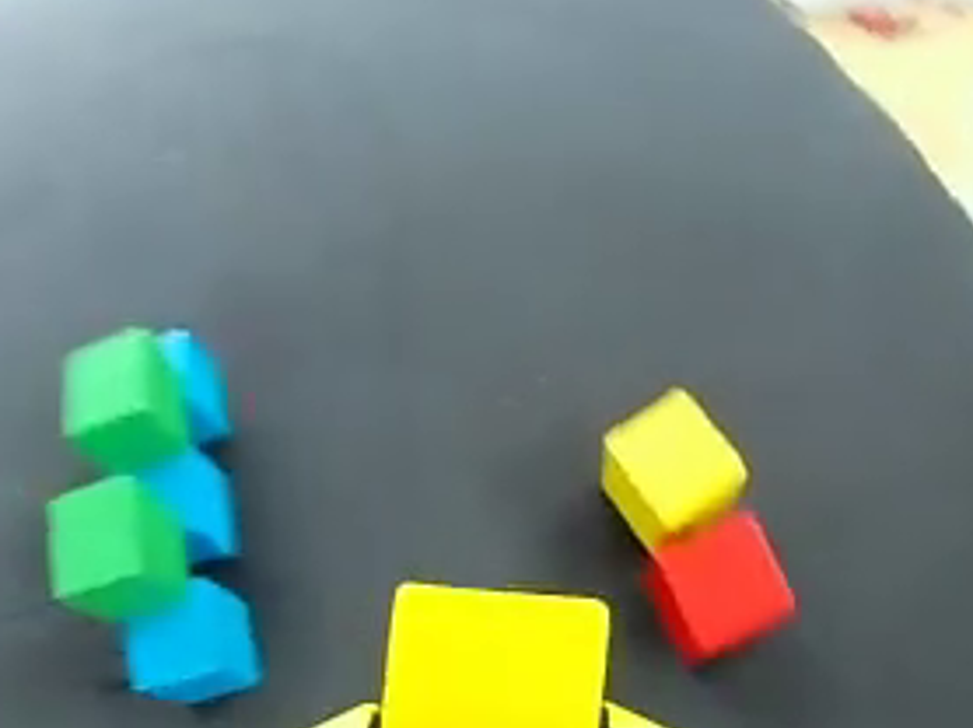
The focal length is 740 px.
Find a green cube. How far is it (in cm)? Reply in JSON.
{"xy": [113, 540], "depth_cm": 18.0}
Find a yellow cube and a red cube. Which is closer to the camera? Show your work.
Yellow cube: at (495, 680), depth ≈ 10.2 cm
Red cube: at (719, 593), depth ≈ 18.9 cm
Comparison: 10.2 < 18.9
Closer to the camera: yellow cube
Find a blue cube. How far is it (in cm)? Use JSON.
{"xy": [190, 656], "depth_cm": 19.4}
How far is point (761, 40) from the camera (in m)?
0.334
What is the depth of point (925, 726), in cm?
19.1
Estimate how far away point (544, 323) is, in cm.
26.8
